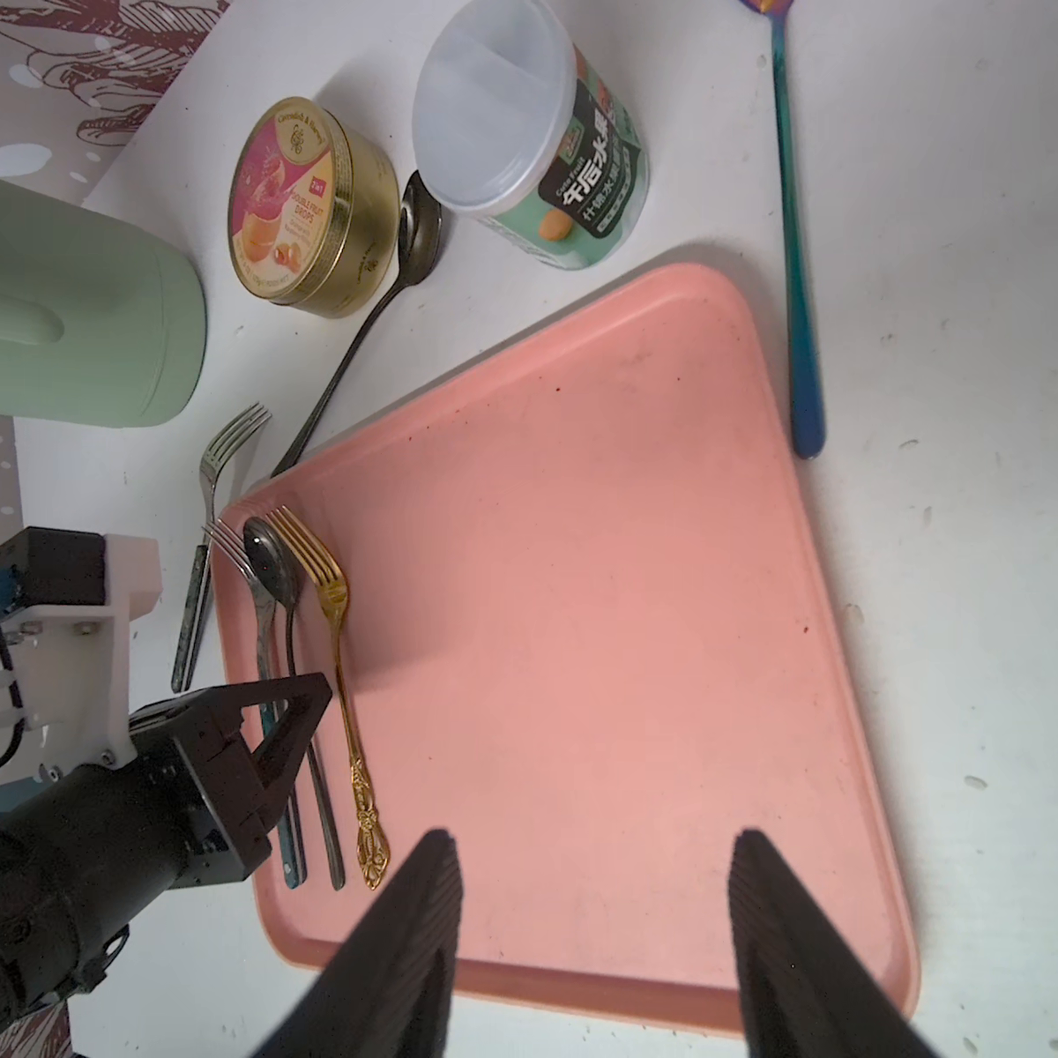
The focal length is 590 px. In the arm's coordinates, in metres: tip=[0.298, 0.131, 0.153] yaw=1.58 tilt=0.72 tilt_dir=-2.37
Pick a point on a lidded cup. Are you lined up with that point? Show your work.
Lidded cup: at (529, 136)
Spot straight below the gripper: (796, 684)
Gap right in the picture ≈ -0.069 m
Gap up in the picture ≈ 0.175 m
Picture right, in the arm's axes = (cos(yaw), sin(yaw)) = (cos(1.58), sin(1.58)) = (-0.009, 1.000)
Picture up, in the arm's axes = (-sin(yaw), cos(yaw)) = (-1.000, -0.009)
Move = gap right × picture right + gap up × picture up = -0.069 × (-0.009, 1.000) + 0.175 × (-1.000, -0.009) = (-0.174, -0.071) m
Target = tip + move = (0.298, 0.131) + (-0.174, -0.071) = (0.124, 0.060) m
Distance to move = √((-0.174)² + (-0.071)²) = 0.188 m
Lined up (within 0.02 m)? 0.188 ≥ 0.02, so no
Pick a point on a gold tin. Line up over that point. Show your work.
Gold tin: at (301, 203)
Spot straight below the gripper: (796, 684)
Gap right in the picture ≈ -0.237 m
Gap up in the picture ≈ 0.212 m
Picture right, in the arm's axes = (cos(yaw), sin(yaw)) = (cos(1.58), sin(1.58)) = (-0.009, 1.000)
Picture up, in the arm's axes = (-sin(yaw), cos(yaw)) = (-1.000, -0.009)
Move = gap right × picture right + gap up × picture up = -0.237 × (-0.009, 1.000) + 0.212 × (-1.000, -0.009) = (-0.210, -0.239) m
Target = tip + move = (0.298, 0.131) + (-0.210, -0.239) = (0.088, -0.108) m
Distance to move = √((-0.210)² + (-0.239)²) = 0.318 m
Lined up already (within 0.02 m)? 0.318 ≥ 0.02, so no
